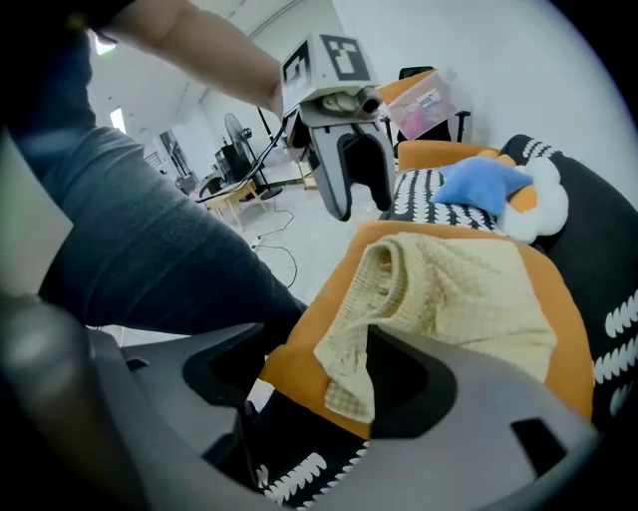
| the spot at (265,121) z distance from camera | 189.1 cm. |
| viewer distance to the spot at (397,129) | 83.9 cm. |
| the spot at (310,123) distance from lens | 11.2 cm. |
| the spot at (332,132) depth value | 12.1 cm. |
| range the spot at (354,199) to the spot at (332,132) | 147.2 cm. |
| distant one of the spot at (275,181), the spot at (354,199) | The spot at (275,181). |
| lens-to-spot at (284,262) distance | 111.6 cm. |
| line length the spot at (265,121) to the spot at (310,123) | 280.4 cm. |
